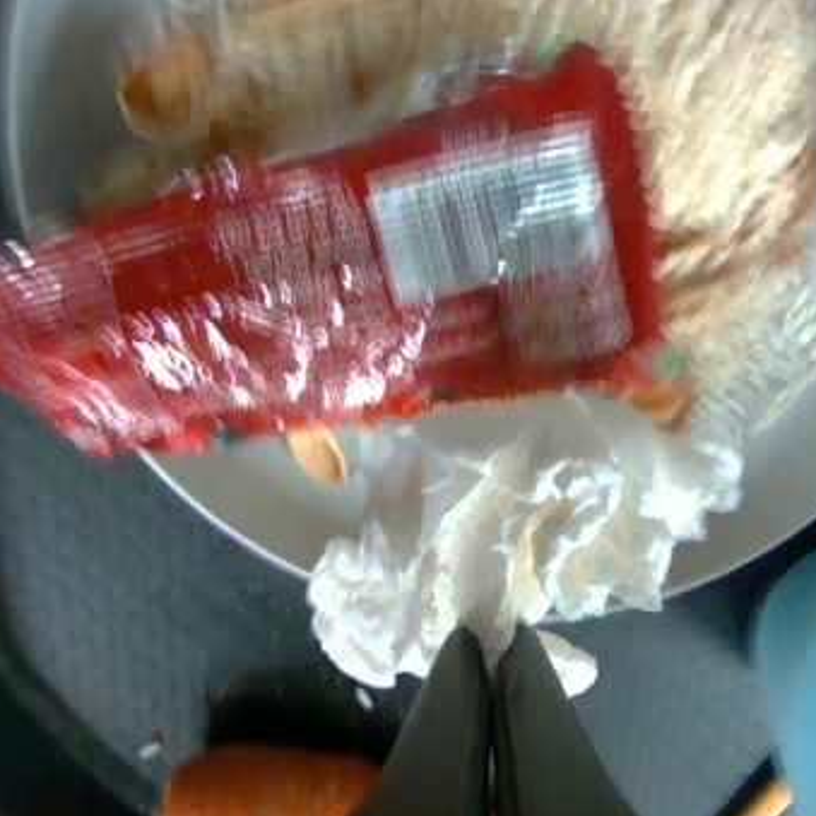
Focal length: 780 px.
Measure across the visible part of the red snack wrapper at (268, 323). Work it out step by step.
Actual span ≈ 10.5 cm
Opposite edges: (28, 400), (643, 205)
Span in pixels = √((643 − 28)² + (400 − 205)²) = 645 px
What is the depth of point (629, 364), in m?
0.118
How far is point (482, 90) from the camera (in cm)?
11.5
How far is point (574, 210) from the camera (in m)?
0.113
